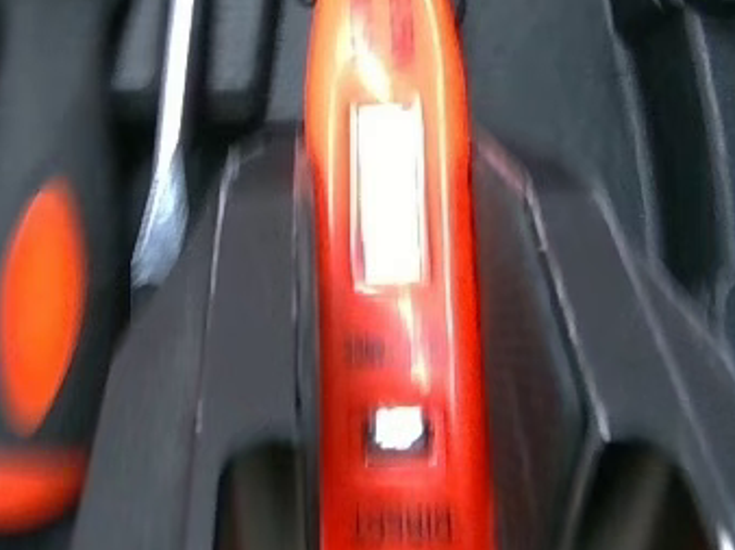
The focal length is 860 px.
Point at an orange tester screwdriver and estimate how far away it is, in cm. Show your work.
Position in the image: (385, 177)
Edges: (308, 155), (468, 153)
Apparent span = √((468 - 308)² + (155 - 153)²) = 160 px
Physical span ≈ 1.7 cm
Distance from the camera = focal length × physical span / apparent span = 860 × 1.7 / 160 = 9.1 cm
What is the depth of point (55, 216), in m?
0.124
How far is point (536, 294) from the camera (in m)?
0.065
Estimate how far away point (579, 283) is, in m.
0.064
